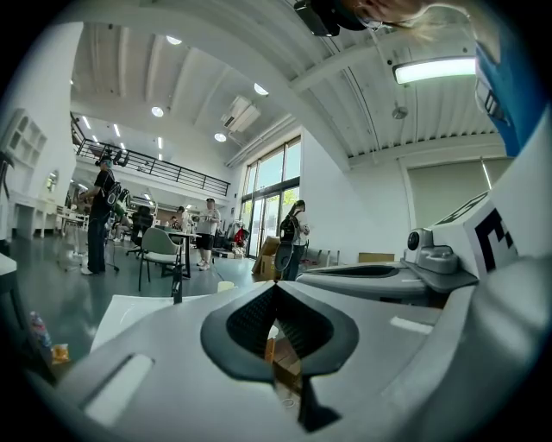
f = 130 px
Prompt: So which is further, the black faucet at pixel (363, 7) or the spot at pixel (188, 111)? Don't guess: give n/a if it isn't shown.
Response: n/a

Prompt: What is the distance between the camera and the spot at pixel (360, 220)? In m, please. Leave out the unit.
Response: 2.20

